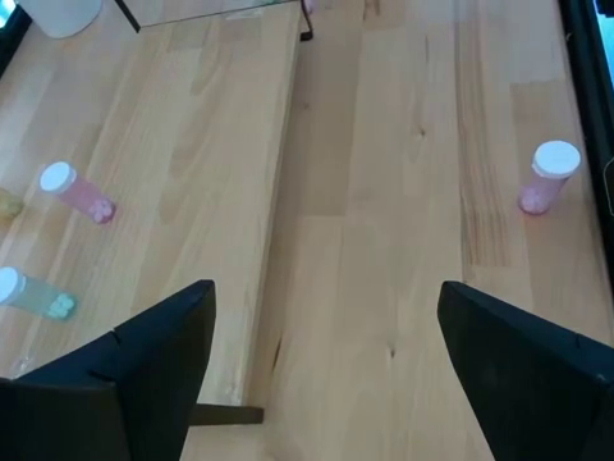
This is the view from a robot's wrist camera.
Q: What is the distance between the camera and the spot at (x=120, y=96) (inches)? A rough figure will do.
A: Relative to the camera, the spot at (x=120, y=96) sits at a depth of 17 inches.
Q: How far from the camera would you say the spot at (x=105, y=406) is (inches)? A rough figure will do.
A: The distance between the lens and the spot at (x=105, y=406) is 2 inches.
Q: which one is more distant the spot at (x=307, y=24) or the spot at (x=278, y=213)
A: Of the pair the spot at (x=307, y=24) and the spot at (x=278, y=213), the one farther out is the spot at (x=307, y=24).
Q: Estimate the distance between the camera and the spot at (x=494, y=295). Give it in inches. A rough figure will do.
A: The spot at (x=494, y=295) sits 12 inches from the camera.
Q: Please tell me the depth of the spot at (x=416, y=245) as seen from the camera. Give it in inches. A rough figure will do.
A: From where the picture was taken, the spot at (x=416, y=245) is about 13 inches away.
